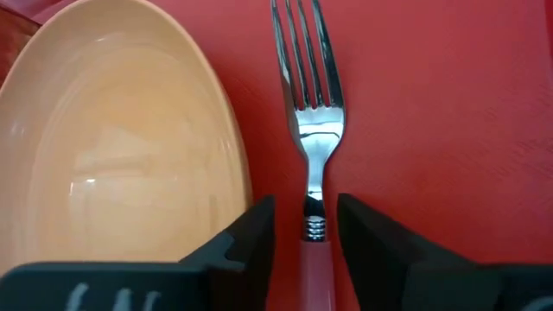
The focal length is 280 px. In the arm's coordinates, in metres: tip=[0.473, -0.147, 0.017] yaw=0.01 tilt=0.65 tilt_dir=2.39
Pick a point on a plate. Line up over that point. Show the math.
Plate: pixel (112, 164)
Spot straight below the gripper: (317, 201)
Gap right in the image ≈ -0.138 m
Gap up in the image ≈ 0.018 m
Image right, in the arm's axes = (cos(yaw), sin(yaw)) = (cos(0.01), sin(0.01)) = (1.000, 0.010)
Image up, in the arm's axes = (-sin(yaw), cos(yaw)) = (-0.010, 1.000)
Move = gap right × image right + gap up × image up = -0.138 × (1.000, 0.010) + 0.018 × (-0.010, 1.000) = (-0.138, 0.017) m
Goal = tip + move = (0.473, -0.147) + (-0.138, 0.017) = (0.335, -0.130) m
Distance to move = √((-0.138)² + 0.017²) = 0.139 m
Lined up before the move (within 0.02 m)? 0.139 ≥ 0.02, so no
